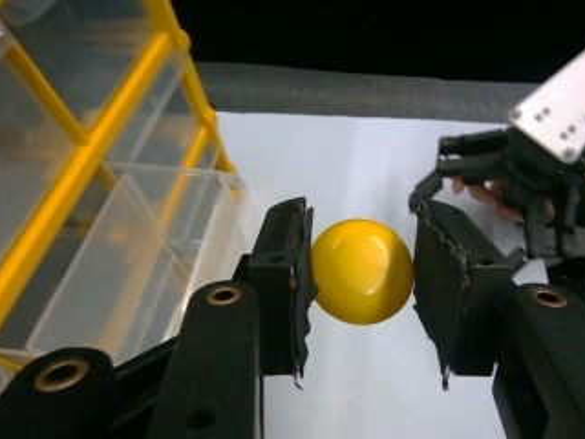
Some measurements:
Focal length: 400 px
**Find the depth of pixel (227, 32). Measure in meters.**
1.515 meters

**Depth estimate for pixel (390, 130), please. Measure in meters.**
0.524 meters

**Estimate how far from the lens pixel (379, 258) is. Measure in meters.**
0.089 meters

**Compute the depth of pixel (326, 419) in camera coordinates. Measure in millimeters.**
337 millimeters

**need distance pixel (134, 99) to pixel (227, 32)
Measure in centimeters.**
139.0 centimeters

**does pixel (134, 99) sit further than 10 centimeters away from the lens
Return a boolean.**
True

